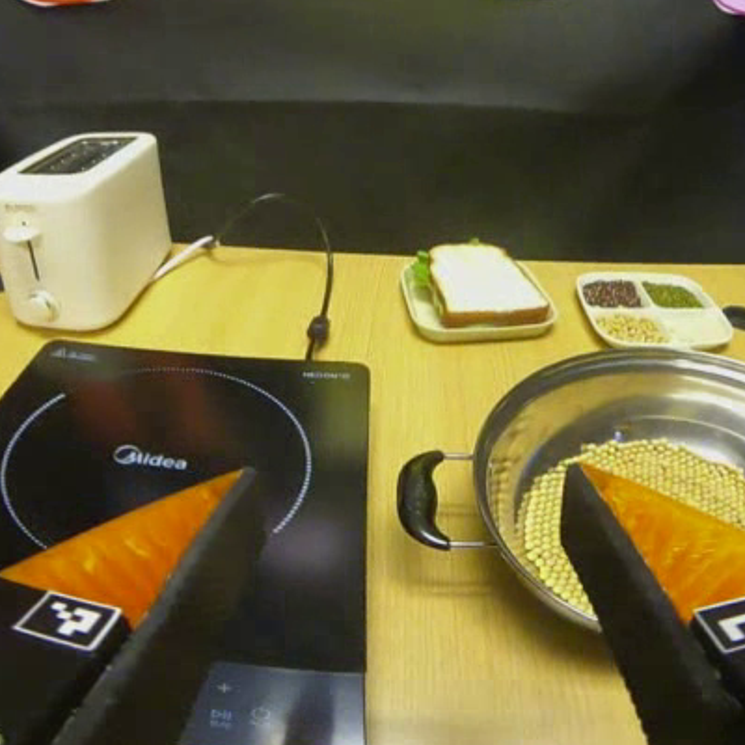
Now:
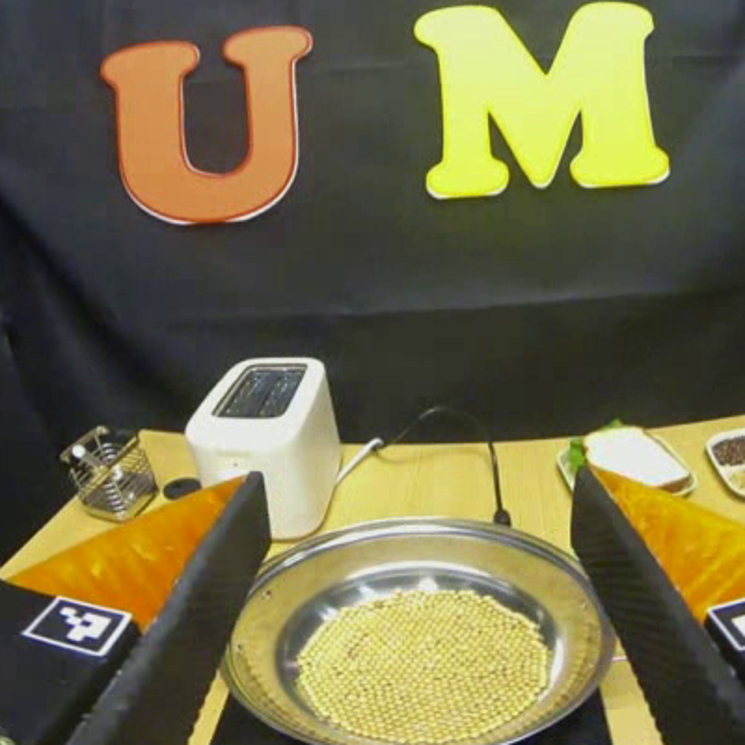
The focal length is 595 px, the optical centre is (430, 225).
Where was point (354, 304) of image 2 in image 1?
[208, 91]
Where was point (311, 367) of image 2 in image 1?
[141, 140]
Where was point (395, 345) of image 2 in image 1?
[249, 140]
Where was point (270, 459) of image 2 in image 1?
[58, 214]
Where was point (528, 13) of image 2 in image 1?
out of view
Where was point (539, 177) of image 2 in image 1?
out of view
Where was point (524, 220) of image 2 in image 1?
[401, 20]
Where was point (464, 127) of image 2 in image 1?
out of view
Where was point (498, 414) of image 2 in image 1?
[349, 234]
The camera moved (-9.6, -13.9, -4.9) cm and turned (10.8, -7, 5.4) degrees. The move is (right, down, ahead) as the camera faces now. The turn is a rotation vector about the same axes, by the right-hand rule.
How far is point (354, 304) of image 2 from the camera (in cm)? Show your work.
In image 1: (208, 91)
Lens distortion: too large to triangulate
Estimated depth ≈ 75.7 cm
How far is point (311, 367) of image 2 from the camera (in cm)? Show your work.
In image 1: (141, 140)
Lens distortion: too large to triangulate
Estimated depth ≈ 63.3 cm
